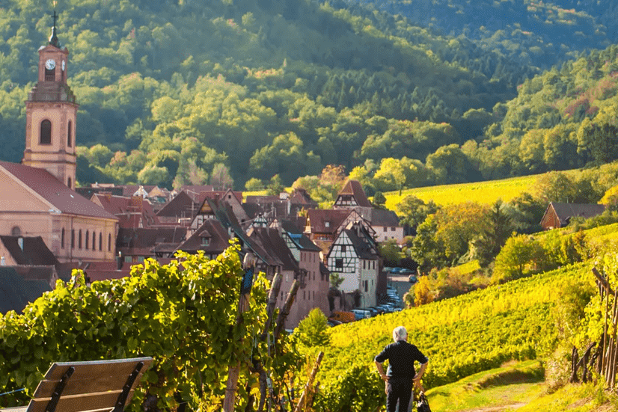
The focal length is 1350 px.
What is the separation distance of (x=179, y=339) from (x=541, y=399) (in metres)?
18.6

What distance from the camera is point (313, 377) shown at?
17.7 metres

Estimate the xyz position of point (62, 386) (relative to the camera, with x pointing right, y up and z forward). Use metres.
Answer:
(-1.89, -1.39, 10.34)

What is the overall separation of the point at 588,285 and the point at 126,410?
24484mm

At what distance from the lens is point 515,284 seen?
65586mm

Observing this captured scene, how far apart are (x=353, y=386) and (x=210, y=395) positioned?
673 inches

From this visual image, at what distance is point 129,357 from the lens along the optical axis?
47.2 feet

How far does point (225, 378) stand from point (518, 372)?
27.0 meters

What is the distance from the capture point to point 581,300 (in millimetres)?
36671

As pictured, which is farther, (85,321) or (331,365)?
(331,365)

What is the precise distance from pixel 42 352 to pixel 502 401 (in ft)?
71.1

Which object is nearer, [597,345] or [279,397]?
[279,397]

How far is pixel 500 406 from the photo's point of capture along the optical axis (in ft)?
110

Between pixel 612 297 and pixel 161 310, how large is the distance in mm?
15976

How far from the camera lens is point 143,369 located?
11255 mm

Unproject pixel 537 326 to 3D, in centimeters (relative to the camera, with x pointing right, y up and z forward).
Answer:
(785, -414, 4816)

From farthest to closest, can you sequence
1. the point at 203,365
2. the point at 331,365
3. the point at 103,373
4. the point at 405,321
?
the point at 405,321 > the point at 331,365 > the point at 203,365 > the point at 103,373

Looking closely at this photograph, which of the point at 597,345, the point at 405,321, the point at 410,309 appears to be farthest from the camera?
the point at 410,309

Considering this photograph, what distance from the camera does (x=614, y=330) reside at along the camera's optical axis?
2782 centimetres

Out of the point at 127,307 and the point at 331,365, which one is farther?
the point at 331,365

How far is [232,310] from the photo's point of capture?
15.0m

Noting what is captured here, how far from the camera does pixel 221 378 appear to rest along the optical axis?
15.2m

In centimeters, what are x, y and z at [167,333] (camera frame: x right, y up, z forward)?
(-152, -138, 1457)
